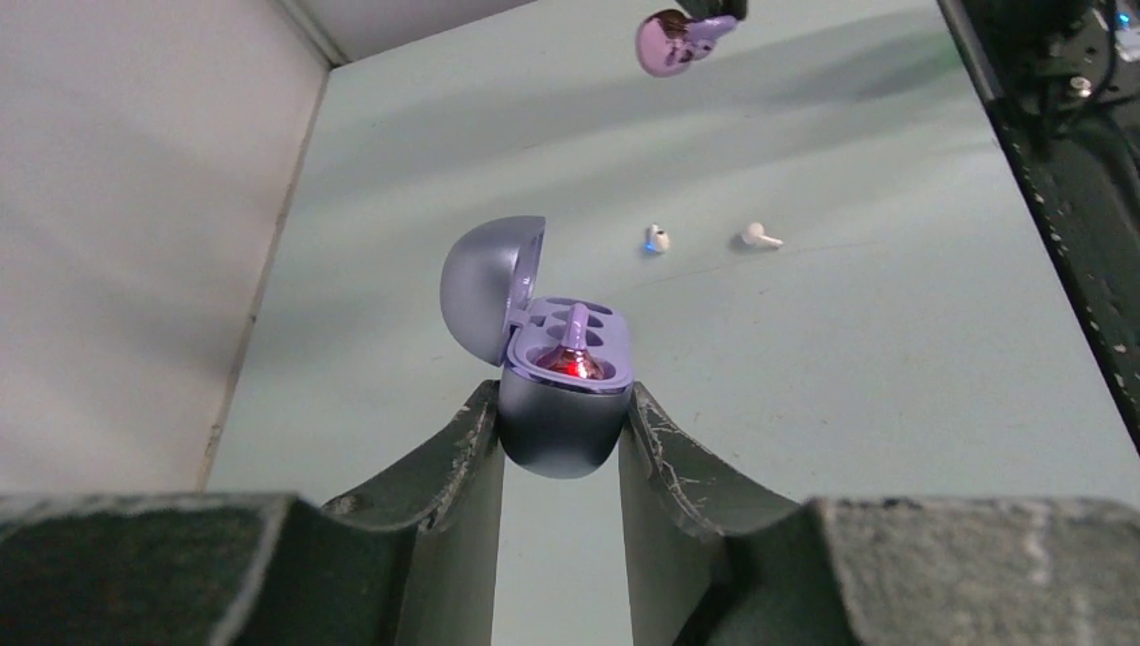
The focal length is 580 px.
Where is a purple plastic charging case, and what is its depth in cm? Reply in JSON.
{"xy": [559, 409], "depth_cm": 12.0}
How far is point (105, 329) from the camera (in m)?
0.50
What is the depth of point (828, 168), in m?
0.47
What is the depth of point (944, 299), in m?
0.39
